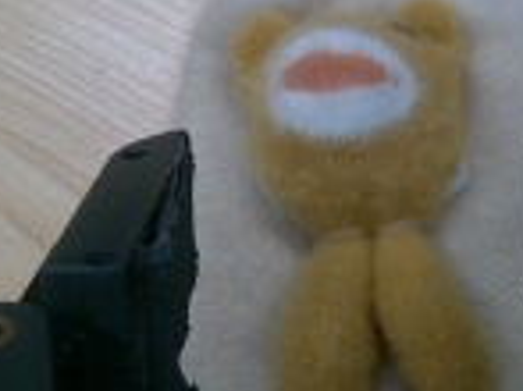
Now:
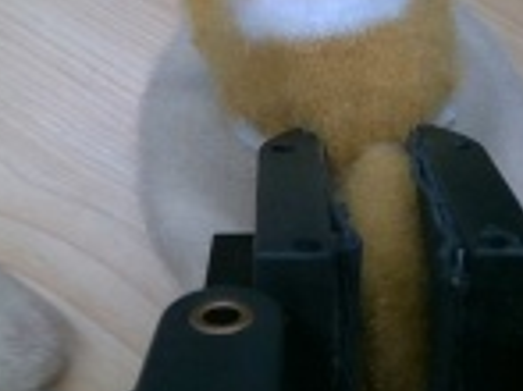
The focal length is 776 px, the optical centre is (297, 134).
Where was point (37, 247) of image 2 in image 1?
out of view
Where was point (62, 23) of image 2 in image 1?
out of view
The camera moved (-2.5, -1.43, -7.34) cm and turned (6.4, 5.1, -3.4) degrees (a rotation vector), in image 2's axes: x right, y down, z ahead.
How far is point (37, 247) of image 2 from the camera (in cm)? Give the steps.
Same point in image 1: out of view, so can't triangulate
Depth by eye ≈ 21.5 cm
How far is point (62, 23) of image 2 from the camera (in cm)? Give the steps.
Same point in image 1: out of view, so can't triangulate
Depth by eye ≈ 26.2 cm
